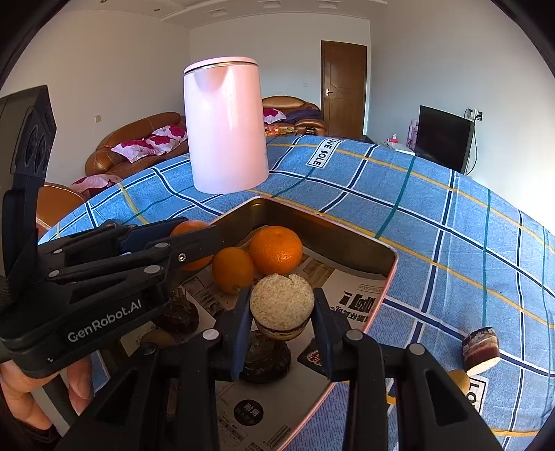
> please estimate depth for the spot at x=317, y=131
roughly 289.7cm
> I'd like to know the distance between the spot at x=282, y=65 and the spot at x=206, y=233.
roughly 428.5cm
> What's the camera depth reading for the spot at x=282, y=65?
roughly 296.8cm
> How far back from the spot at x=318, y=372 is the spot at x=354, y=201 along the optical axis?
roughly 17.4cm
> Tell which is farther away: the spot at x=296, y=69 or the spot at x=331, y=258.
the spot at x=296, y=69
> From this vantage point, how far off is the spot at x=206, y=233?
roughly 12.6cm
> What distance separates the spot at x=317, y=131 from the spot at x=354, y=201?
roughly 307.2cm
